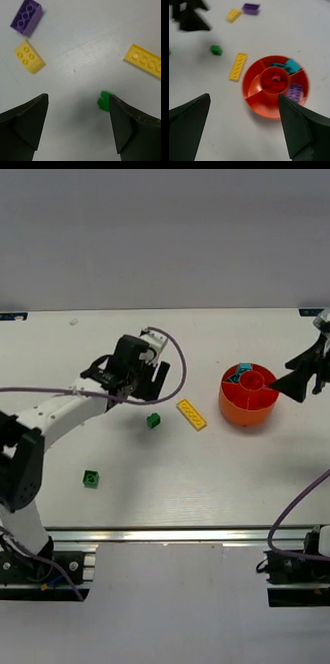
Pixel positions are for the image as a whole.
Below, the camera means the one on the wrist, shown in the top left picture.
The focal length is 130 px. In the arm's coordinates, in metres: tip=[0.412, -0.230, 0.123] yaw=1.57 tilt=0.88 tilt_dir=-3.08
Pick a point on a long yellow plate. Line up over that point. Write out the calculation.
Long yellow plate: pixel (152, 67)
Going straight down, the gripper lands at: (84, 89)
Error right in the image ≈ 0.121 m
Error up in the image ≈ 0.040 m
Image right, in the arm's axes = (cos(yaw), sin(yaw)) = (cos(1.57), sin(1.57)) = (0.001, 1.000)
Image up, in the arm's axes = (-sin(yaw), cos(yaw)) = (-1.000, 0.001)
Move = error right * image right + error up * image up = 0.121 * (0.001, 1.000) + 0.040 * (-1.000, 0.001) = (-0.040, 0.121) m
New position = tip + move = (0.412, -0.230) + (-0.040, 0.121) = (0.372, -0.109) m
Length of the move = sqrt((-0.040)^2 + 0.121^2) = 0.127 m
Already lined up (within 0.02 m)? 0.127 >= 0.02, so no
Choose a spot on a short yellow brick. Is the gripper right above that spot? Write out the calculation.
Short yellow brick: pixel (29, 61)
Going straight down, the gripper lands at: (84, 89)
Error right in the image ≈ -0.102 m
Error up in the image ≈ 0.055 m
Image right, in the arm's axes = (cos(yaw), sin(yaw)) = (cos(1.57), sin(1.57)) = (0.001, 1.000)
Image up, in the arm's axes = (-sin(yaw), cos(yaw)) = (-1.000, 0.001)
Move = error right * image right + error up * image up = -0.102 * (0.001, 1.000) + 0.055 * (-1.000, 0.001) = (-0.055, -0.102) m
New position = tip + move = (0.412, -0.230) + (-0.055, -0.102) = (0.357, -0.332) m
Length of the move = sqrt((-0.055)^2 + (-0.102)^2) = 0.116 m
Lined up (within 0.02 m)? 0.116 >= 0.02, so no
